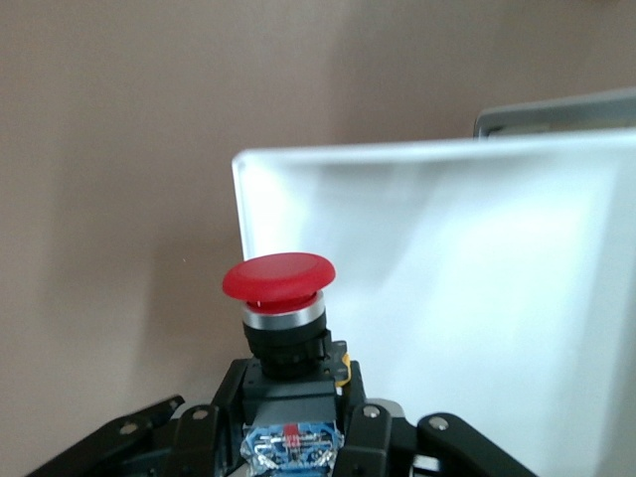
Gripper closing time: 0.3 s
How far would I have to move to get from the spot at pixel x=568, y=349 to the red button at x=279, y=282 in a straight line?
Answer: 0.240 metres
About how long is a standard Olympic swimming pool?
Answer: An Olympic swimming pool is 50 metres long.
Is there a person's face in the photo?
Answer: No, there is no face in the photo.
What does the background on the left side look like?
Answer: A plain brownish-beige surface
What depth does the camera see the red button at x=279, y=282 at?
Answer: 0.132 metres
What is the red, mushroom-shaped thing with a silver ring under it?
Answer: A push button
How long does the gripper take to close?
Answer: 0.3 s
